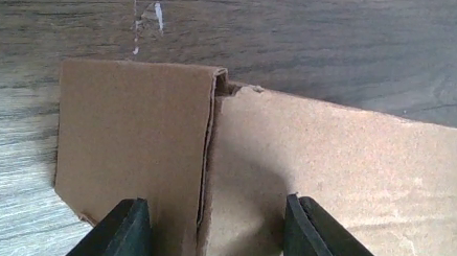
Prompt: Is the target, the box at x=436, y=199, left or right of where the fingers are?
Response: right

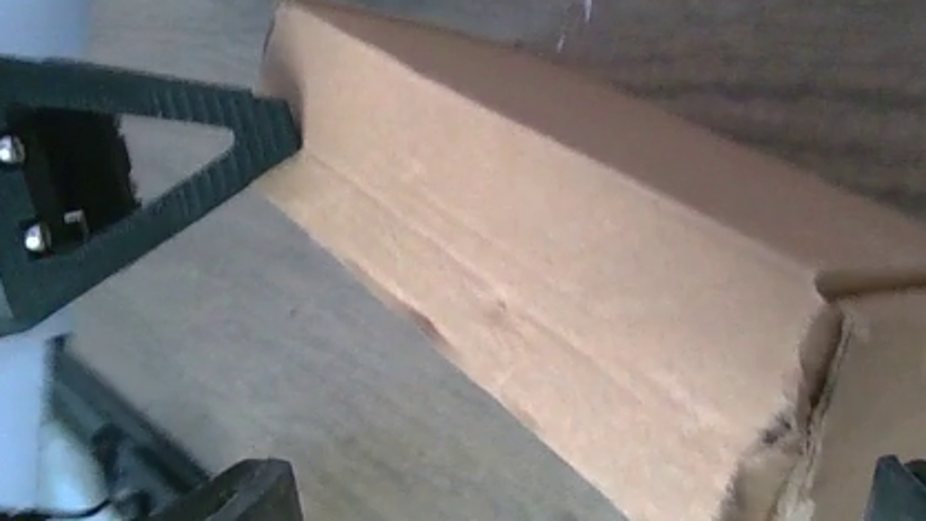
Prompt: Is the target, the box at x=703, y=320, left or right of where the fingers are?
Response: right

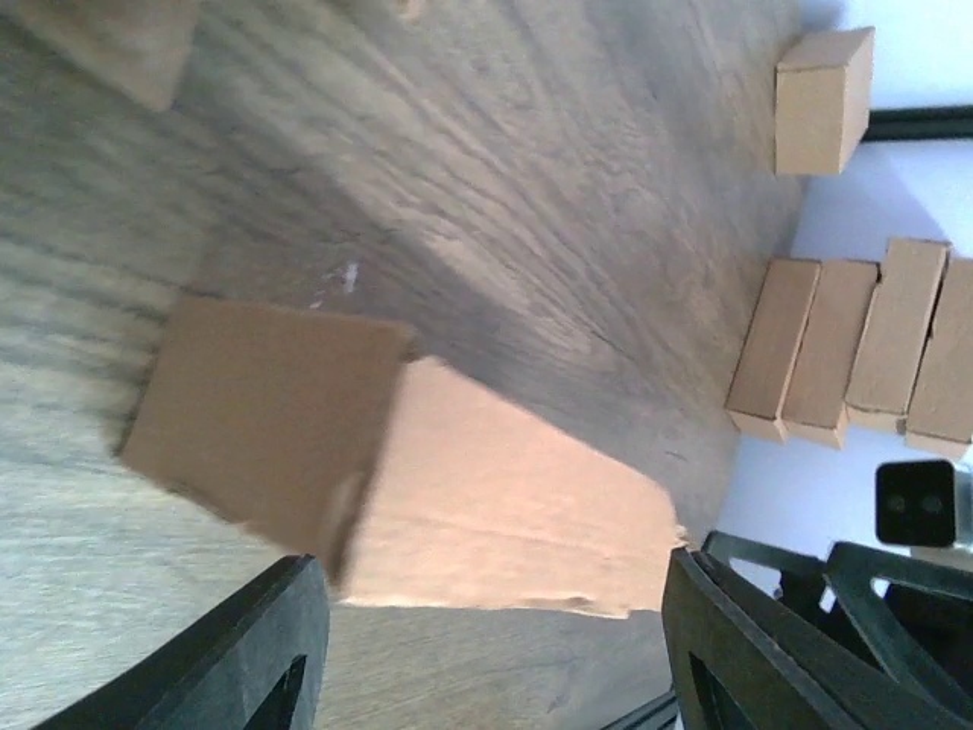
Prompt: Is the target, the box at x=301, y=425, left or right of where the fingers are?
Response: left

